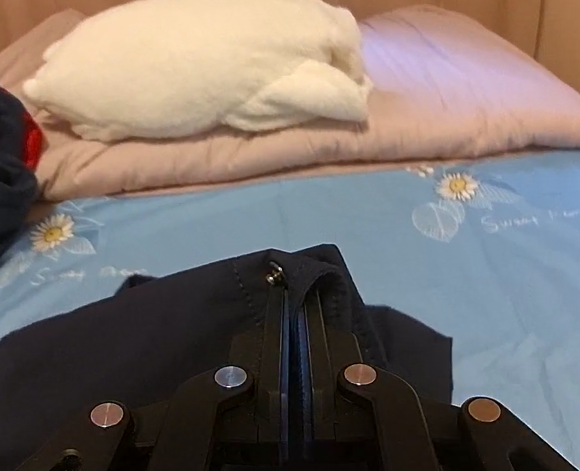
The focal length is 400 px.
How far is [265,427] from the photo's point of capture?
2.89 inches

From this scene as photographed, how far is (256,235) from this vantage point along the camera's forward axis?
1.644 ft

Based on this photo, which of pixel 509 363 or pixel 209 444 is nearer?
pixel 209 444

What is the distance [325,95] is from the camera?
512 millimetres

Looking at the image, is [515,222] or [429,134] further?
[429,134]

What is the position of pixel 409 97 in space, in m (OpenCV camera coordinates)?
(0.197, -0.223, 0.610)

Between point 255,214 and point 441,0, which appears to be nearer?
point 255,214

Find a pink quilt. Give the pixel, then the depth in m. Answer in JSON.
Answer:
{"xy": [454, 112], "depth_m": 0.571}

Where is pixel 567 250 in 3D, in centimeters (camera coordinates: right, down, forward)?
(35.0, 2.8, 42.1)

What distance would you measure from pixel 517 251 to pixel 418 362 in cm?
21.8

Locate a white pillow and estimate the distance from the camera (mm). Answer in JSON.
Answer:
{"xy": [207, 67], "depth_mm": 492}

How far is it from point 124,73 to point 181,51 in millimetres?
90

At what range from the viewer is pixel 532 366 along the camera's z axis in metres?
0.33

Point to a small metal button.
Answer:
[274,278]

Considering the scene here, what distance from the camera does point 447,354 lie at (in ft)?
1.09

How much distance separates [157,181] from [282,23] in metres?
0.29

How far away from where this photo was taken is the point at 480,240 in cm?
45.9

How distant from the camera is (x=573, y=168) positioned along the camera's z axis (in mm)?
535

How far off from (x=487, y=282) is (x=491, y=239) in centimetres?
7.2

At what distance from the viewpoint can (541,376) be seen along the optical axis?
31.6 centimetres
